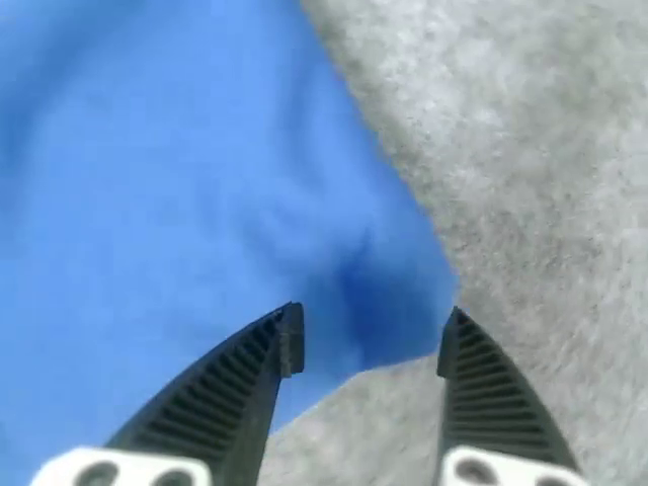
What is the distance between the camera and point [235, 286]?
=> Approx. 143 mm.
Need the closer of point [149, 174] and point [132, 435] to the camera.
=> Point [132, 435].
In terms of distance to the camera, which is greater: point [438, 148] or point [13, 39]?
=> Point [438, 148].
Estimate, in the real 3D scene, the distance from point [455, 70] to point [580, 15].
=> Approx. 50 mm.
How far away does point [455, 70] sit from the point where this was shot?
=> Approx. 157 mm.
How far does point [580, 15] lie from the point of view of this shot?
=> Approx. 160 mm.
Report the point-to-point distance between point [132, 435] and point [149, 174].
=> Approx. 81 mm.
